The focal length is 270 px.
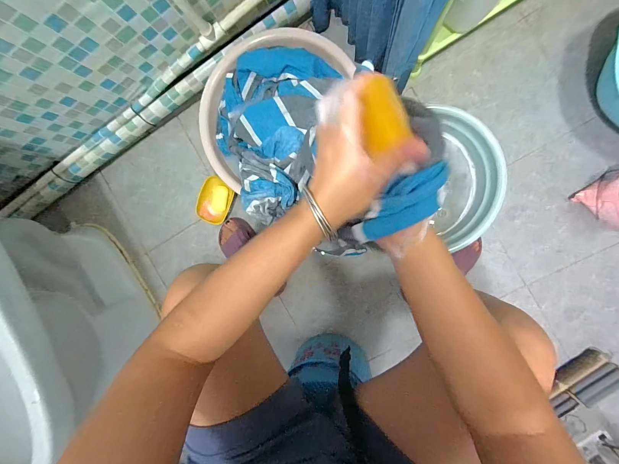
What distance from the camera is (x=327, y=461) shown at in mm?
380

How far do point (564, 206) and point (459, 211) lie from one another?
285 millimetres

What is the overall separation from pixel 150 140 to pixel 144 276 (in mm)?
411

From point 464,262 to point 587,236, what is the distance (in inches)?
12.70

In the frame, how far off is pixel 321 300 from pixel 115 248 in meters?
0.66

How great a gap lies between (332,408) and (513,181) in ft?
2.26

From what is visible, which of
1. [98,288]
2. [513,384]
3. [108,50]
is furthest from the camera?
[98,288]

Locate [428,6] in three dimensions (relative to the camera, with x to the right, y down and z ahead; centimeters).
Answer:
(17.4, -33.1, 39.8)

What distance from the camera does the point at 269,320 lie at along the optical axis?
0.85 m

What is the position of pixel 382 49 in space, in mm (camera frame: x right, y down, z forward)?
(143, -360, 533)

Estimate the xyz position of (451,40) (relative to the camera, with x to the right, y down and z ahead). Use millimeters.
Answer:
(329, -443, 627)

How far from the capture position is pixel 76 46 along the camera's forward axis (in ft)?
1.71

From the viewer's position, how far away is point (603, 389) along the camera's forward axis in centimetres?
65.2

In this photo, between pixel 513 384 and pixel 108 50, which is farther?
pixel 108 50

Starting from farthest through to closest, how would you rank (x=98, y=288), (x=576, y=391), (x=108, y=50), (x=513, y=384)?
(x=98, y=288), (x=576, y=391), (x=108, y=50), (x=513, y=384)

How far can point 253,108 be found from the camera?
607 mm

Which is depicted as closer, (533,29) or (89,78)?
(89,78)

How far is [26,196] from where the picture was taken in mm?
764

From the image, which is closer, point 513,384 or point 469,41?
point 513,384

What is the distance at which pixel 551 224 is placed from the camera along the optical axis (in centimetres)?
69.8

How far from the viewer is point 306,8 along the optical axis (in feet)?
2.16

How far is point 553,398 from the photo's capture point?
0.67 m

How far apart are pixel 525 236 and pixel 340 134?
73.1 centimetres
